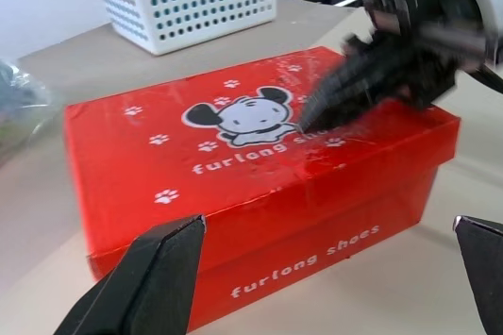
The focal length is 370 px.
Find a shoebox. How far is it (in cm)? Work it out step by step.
Pixel: (209, 143)
Endpoints: (84, 228), (456, 140)
Size in the image = sqrt((456 - 84)**2 + (228 - 140)**2) = 382 px
Actual size ~ 20.1 cm
Depth = focal length * actual size / size in the image = 370 * 20.1 / 382 = 19.5 cm
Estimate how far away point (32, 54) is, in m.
0.514
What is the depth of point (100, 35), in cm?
55.8
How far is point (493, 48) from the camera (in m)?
0.150
